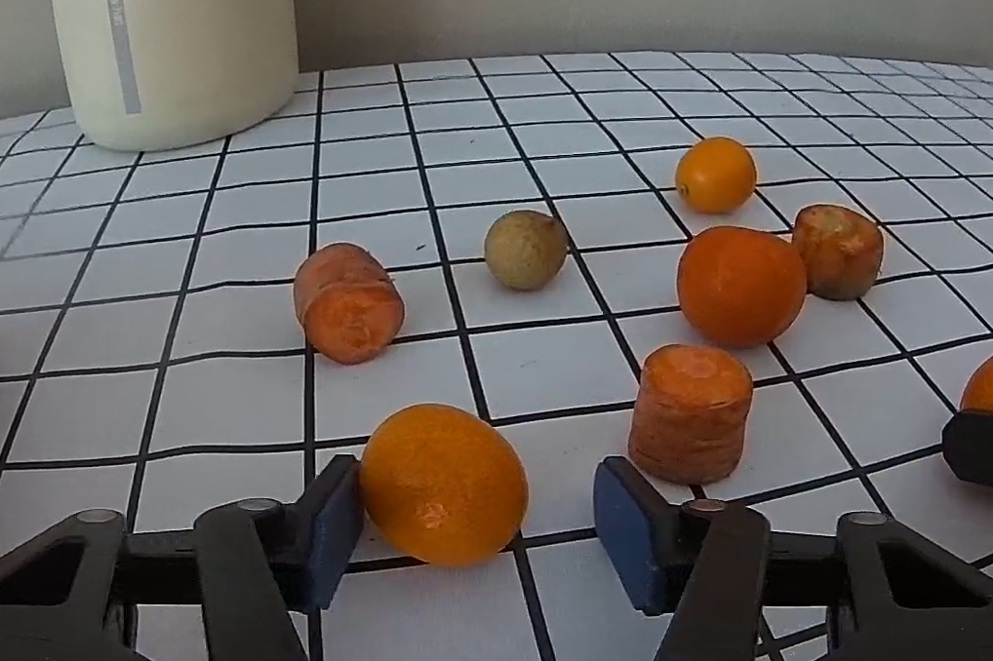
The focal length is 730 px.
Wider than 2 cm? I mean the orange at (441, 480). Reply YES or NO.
YES
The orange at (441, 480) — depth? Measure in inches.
about 5.6 in
